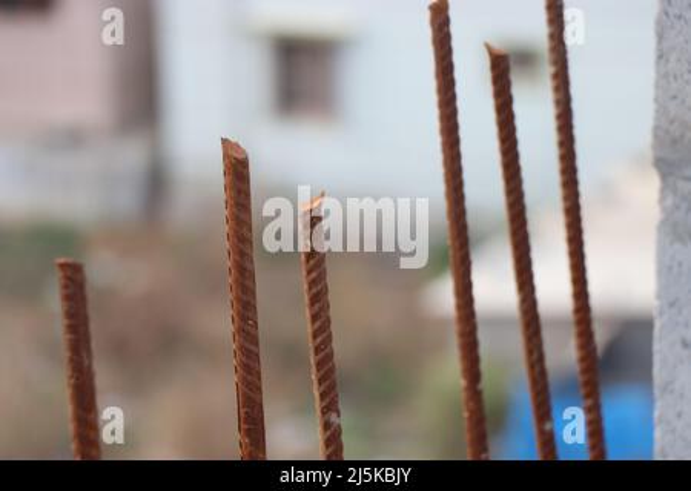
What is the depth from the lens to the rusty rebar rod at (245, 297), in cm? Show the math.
Edges: (233, 141), (251, 459)
Real span parallel to the image plane ≈ 16.0 cm
Span in the image = √((251 - 233)² + (459 - 141)²) = 319 px
Focal length ≈ 2990 px
Distance = focal length × real span / span in the image = 2990 × 16.0 / 319 = 150.0 cm
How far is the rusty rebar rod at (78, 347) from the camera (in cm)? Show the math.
Edges: (70, 259), (88, 460)
Real span parallel to the image plane ≈ 10.9 cm
Span in the image = √((88 - 70)² + (460 - 259)²) = 202 px
Distance = focal length × real span / span in the image = 2990 × 10.9 / 202 = 161.3 cm
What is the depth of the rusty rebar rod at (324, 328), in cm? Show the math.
Edges: (311, 202), (331, 460)
Real span parallel to the image plane ≈ 13.0 cm
Span in the image = √((331 - 311)² + (460 - 202)²) = 259 px
Distance = focal length × real span / span in the image = 2990 × 13.0 / 259 = 150.1 cm
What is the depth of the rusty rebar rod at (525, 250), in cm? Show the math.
Edges: (496, 49), (548, 460)
Real span parallel to the image plane ≈ 23.3 cm
Span in the image = √((548 - 496)² + (460 - 49)²) = 414 px
Distance = focal length × real span / span in the image = 2990 × 23.3 / 414 = 168.3 cm
